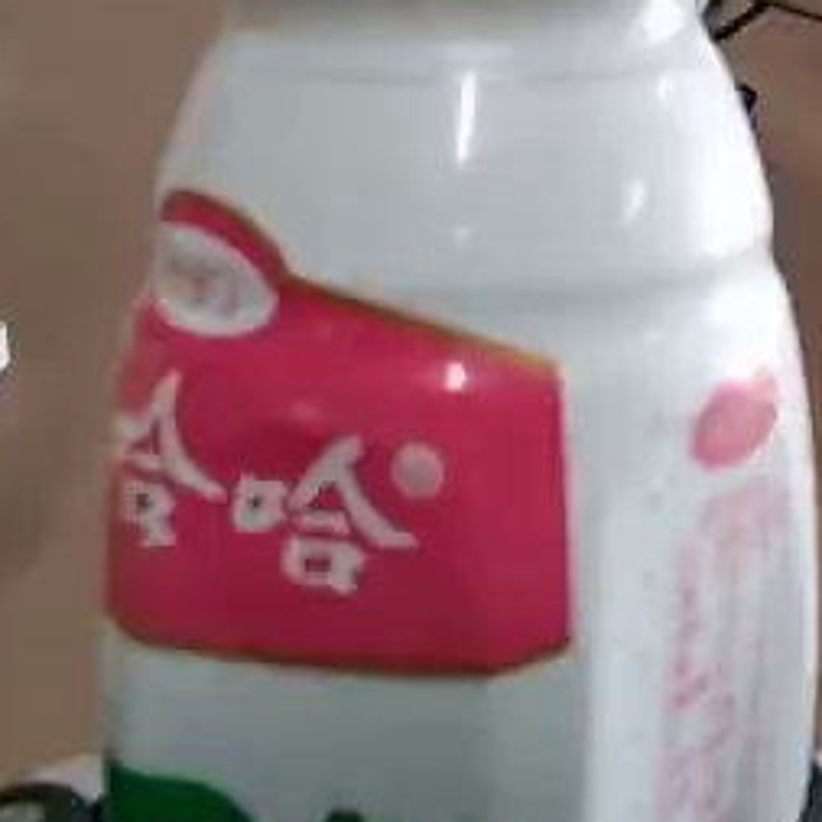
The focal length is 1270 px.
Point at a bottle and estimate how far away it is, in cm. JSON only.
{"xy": [466, 475], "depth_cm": 7.8}
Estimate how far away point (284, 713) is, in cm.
8.2
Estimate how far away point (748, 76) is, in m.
0.793
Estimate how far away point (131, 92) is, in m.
0.607
